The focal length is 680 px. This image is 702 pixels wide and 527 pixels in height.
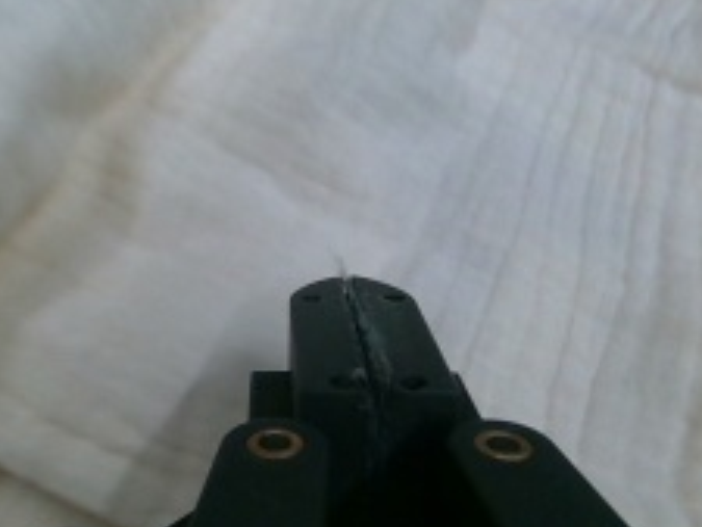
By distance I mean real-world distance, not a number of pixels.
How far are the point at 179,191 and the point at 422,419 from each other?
0.084 metres

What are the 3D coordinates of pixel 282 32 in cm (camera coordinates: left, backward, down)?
(1.7, -16.8, -5.7)

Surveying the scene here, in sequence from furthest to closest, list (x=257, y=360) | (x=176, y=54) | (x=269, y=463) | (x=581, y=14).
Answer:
1. (x=581, y=14)
2. (x=176, y=54)
3. (x=257, y=360)
4. (x=269, y=463)

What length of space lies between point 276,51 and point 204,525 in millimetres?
130

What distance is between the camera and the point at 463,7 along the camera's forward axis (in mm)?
184

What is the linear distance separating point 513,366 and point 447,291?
20mm

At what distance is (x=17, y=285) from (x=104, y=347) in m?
0.022

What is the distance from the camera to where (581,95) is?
17.6 centimetres

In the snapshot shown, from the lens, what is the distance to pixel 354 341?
89 mm

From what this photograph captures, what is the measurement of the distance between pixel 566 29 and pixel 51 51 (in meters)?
0.130

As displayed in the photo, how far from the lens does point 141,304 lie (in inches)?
5.09

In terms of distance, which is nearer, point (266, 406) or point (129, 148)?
point (266, 406)

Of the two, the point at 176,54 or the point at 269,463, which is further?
the point at 176,54

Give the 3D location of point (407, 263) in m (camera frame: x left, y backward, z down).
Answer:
(-0.011, -0.145, 0.000)

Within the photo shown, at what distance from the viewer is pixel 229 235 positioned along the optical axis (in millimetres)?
140

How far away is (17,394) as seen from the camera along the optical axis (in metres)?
0.117

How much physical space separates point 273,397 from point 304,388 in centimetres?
1.1

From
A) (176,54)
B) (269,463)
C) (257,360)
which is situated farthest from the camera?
(176,54)

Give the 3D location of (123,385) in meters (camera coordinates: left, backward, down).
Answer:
(0.042, -0.122, 0.023)

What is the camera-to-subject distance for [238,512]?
0.198 feet

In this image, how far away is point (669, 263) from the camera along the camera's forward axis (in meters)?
0.157

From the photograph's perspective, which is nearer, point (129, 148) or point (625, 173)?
point (129, 148)

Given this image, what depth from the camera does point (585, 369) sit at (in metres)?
0.141
